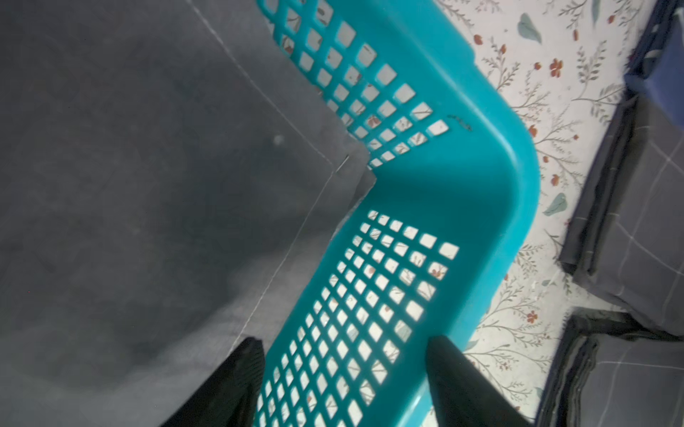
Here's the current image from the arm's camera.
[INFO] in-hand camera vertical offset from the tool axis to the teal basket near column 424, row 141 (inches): up 2.5
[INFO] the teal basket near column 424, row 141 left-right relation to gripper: right
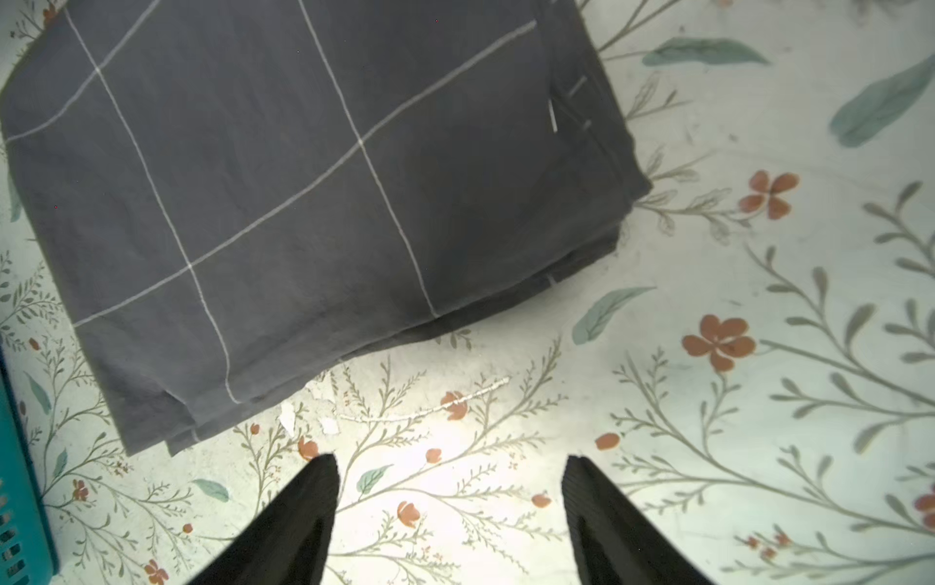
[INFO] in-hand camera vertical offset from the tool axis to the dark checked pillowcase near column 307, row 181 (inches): up 2.6
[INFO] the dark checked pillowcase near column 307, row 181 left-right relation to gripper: left
